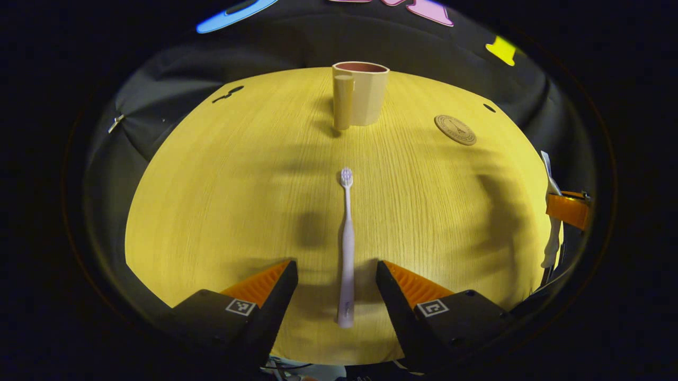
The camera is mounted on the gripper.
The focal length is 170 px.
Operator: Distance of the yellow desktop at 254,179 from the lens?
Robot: Close to 18.4 centimeters.
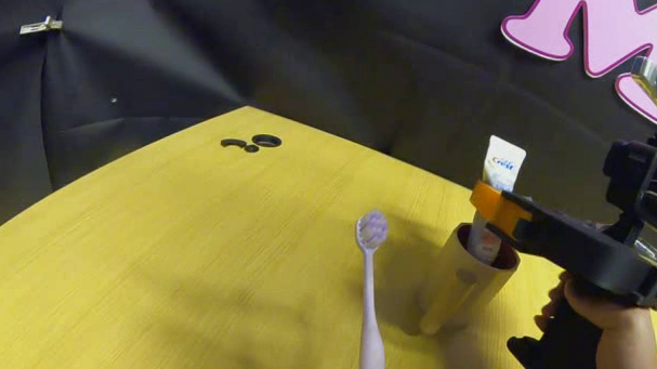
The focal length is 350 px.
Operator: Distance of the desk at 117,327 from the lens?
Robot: Close to 22.9 centimeters.
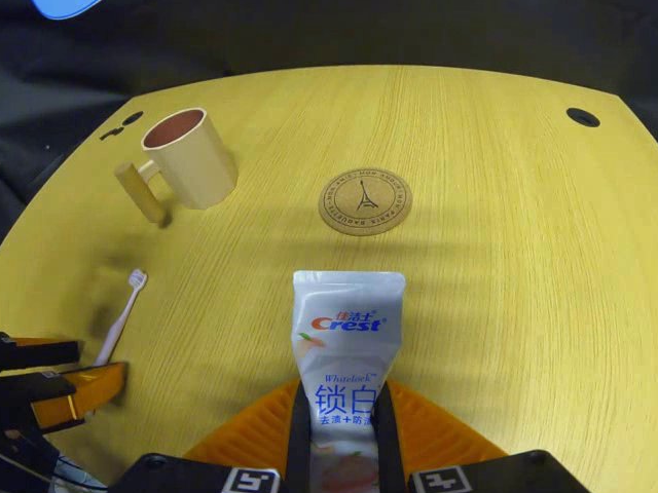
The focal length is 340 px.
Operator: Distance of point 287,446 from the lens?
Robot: Close to 8.9 centimeters.
